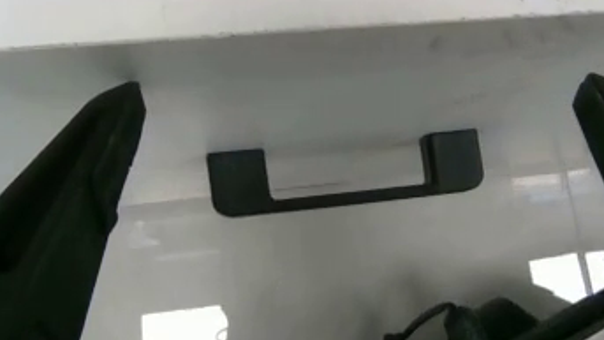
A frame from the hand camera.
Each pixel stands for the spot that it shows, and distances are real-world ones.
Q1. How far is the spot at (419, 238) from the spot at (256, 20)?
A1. 21.4 inches

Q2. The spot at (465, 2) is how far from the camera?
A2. 4.5 inches

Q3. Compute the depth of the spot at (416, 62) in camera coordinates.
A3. 5.3 inches

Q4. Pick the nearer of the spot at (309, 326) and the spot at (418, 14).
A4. The spot at (418, 14)

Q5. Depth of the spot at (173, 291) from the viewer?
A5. 23.2 inches

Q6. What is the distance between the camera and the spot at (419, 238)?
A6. 24.7 inches

